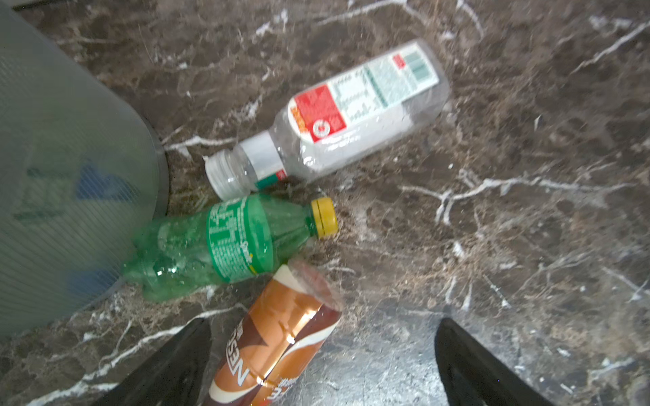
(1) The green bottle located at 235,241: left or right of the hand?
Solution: left
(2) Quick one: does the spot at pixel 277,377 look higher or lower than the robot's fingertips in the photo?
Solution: lower
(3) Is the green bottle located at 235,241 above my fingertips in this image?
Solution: yes
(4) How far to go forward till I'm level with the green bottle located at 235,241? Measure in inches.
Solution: 2.7 inches
